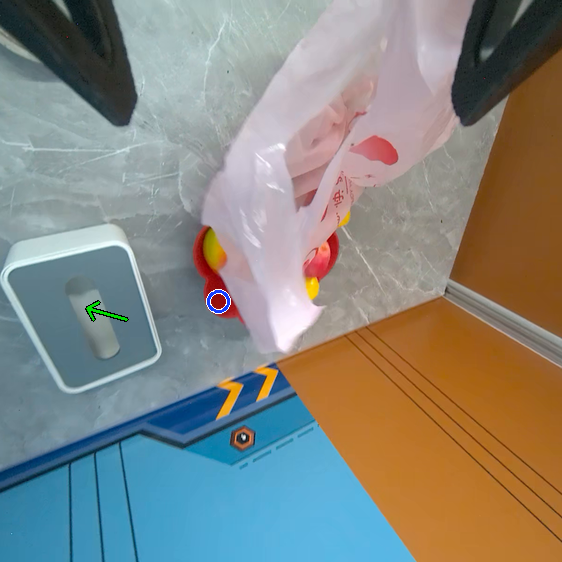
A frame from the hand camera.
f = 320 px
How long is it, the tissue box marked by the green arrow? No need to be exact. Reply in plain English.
Physically, the tissue box marked by the green arrow is about 7in in length.
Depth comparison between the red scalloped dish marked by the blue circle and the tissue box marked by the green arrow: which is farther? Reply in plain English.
Depth comparison of the red scalloped dish marked by the blue circle and the tissue box marked by the green arrow: the farther is the red scalloped dish.
